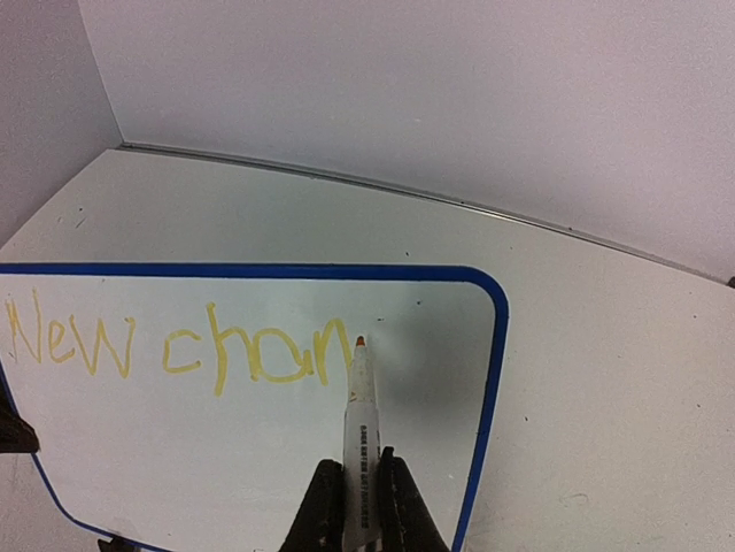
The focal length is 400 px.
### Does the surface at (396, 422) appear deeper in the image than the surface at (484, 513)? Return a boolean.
False

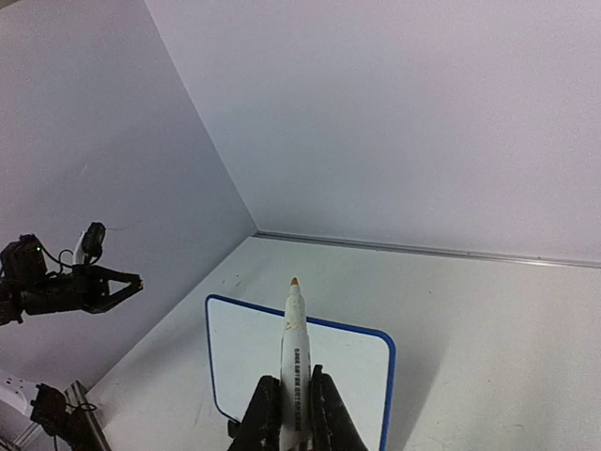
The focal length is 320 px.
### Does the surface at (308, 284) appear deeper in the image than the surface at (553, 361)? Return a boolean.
True

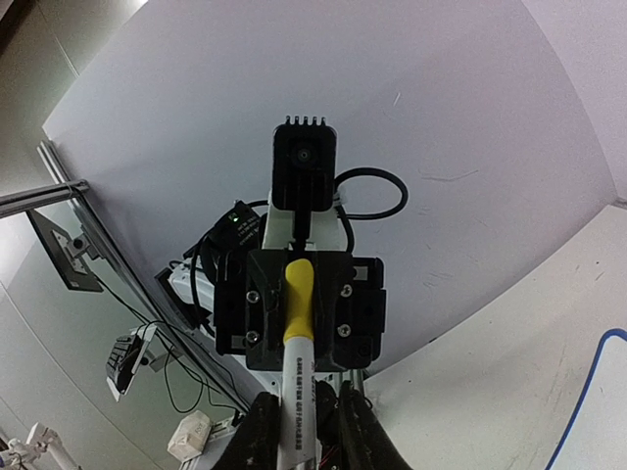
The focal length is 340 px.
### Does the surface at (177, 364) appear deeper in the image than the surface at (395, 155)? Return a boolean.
True

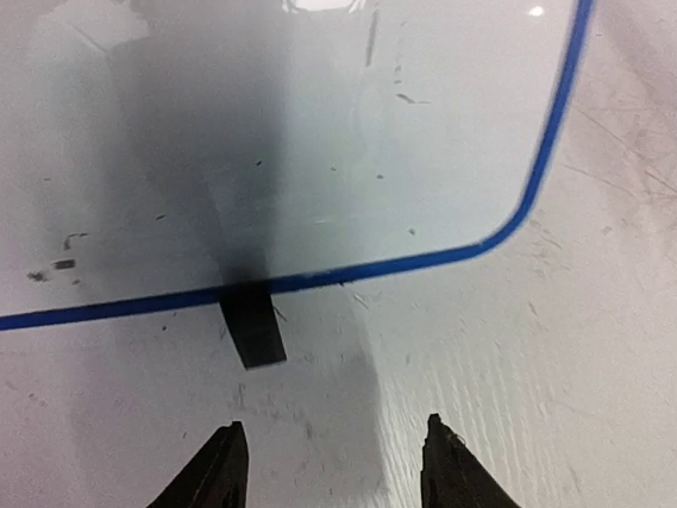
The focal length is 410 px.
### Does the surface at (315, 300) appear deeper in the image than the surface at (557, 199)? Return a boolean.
False

